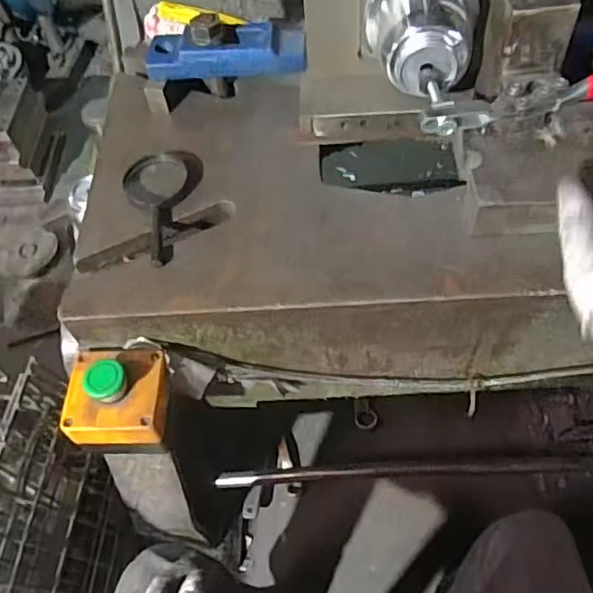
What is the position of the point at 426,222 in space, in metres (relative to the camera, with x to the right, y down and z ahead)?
(0.114, -0.065, 0.504)

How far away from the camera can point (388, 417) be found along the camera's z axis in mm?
1164

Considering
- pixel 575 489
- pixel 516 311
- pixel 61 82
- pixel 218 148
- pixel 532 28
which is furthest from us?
pixel 61 82

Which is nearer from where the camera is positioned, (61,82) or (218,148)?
(218,148)

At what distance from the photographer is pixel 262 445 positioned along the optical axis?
1112 mm

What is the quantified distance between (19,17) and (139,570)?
1.568 m

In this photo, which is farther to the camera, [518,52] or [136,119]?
[136,119]

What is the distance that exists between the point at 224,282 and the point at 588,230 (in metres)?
0.276

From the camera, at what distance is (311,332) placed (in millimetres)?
505

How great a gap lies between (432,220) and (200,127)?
259mm

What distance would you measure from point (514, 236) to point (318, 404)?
0.781 m

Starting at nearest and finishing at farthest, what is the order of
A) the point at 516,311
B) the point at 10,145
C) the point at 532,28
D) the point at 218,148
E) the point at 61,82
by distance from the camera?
the point at 532,28 → the point at 516,311 → the point at 218,148 → the point at 10,145 → the point at 61,82

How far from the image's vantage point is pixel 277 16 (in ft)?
2.168

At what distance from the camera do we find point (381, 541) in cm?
107.8

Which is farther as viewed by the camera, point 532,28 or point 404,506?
point 404,506

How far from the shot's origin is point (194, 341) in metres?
0.516

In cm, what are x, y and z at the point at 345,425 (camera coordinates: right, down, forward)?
(10.1, 26.6, 118.6)

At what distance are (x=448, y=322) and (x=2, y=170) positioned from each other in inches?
55.07

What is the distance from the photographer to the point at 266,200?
0.532 metres

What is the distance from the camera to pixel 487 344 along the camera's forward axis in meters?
0.525

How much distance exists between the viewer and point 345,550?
1075 millimetres

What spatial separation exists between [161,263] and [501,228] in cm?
29.0

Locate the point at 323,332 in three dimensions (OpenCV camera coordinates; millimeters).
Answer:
(24, 31, 505)
